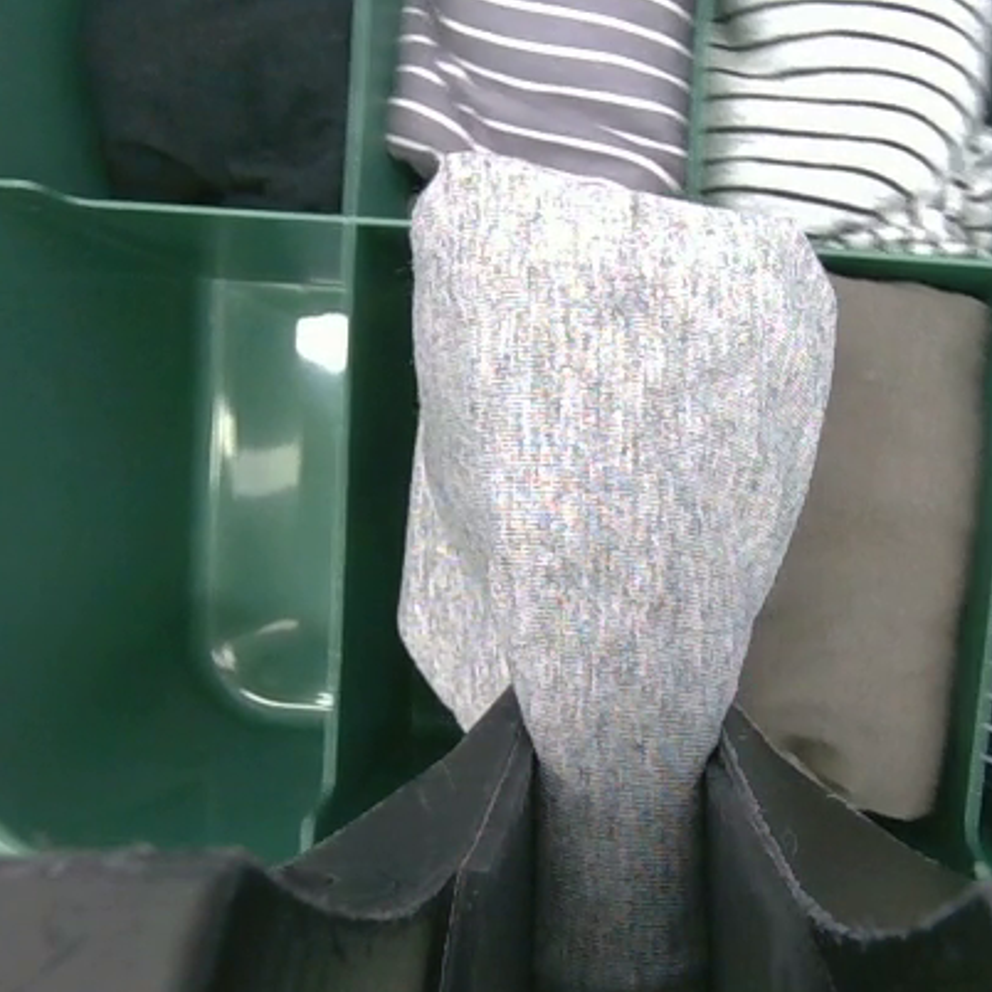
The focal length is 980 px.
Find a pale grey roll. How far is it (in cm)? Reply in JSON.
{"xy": [551, 70], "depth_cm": 17.1}
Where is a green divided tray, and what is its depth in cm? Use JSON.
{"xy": [173, 391], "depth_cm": 22.3}
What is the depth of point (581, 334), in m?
0.10
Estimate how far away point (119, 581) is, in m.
0.20
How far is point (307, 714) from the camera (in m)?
0.24
